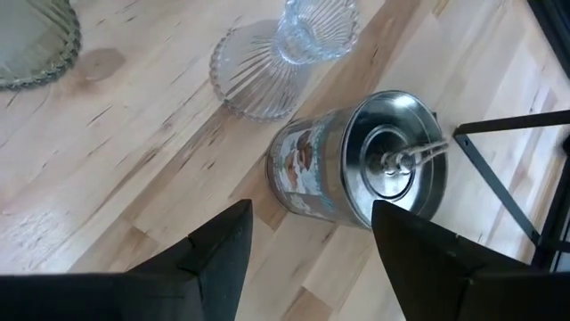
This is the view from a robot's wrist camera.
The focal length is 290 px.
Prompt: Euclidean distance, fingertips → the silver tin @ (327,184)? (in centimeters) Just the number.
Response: 3.5

